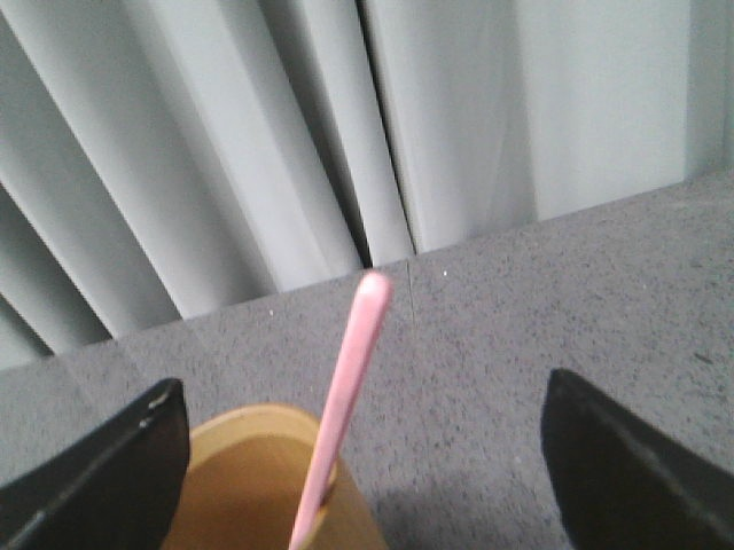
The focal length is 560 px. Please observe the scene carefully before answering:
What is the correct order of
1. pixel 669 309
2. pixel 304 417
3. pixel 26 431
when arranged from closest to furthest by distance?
pixel 304 417 → pixel 669 309 → pixel 26 431

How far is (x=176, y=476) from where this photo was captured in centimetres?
10.3

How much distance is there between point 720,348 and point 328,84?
0.32 m

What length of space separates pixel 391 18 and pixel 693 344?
0.30 m

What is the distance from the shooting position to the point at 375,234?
0.51 meters

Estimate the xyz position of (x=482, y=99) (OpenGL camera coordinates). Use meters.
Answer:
(0.099, 0.136, -0.473)

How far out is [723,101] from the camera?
46.9 centimetres

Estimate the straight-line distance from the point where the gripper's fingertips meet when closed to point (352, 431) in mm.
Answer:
269

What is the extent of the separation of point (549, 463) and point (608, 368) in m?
0.27

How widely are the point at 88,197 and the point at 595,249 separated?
1.459 feet

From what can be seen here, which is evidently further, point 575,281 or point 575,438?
point 575,281

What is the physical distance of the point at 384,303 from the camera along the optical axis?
0.12 m

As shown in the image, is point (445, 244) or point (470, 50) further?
point (445, 244)

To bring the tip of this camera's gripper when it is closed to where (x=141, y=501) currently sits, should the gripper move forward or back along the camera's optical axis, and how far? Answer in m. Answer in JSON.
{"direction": "back", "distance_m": 0.026}

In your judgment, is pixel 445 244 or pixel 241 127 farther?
pixel 445 244

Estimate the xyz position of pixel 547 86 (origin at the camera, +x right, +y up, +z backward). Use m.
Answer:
(0.153, 0.145, -0.471)

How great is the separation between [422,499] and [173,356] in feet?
0.94

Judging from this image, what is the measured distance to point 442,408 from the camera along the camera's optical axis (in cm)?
36.6

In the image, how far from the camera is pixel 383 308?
0.404 ft

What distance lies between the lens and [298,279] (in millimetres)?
548

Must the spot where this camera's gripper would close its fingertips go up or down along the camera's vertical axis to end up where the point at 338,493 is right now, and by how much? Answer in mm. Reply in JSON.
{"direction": "down", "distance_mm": 43}

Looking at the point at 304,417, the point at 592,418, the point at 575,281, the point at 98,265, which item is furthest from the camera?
the point at 98,265

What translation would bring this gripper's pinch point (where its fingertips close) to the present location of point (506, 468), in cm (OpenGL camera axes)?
(7.7, -8.3, -20.0)

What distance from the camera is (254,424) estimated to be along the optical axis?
225 millimetres

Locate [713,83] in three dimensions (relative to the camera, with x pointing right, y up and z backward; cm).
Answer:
(27.7, 14.1, -45.0)

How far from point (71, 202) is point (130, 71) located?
138 millimetres

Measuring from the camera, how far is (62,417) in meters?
0.49
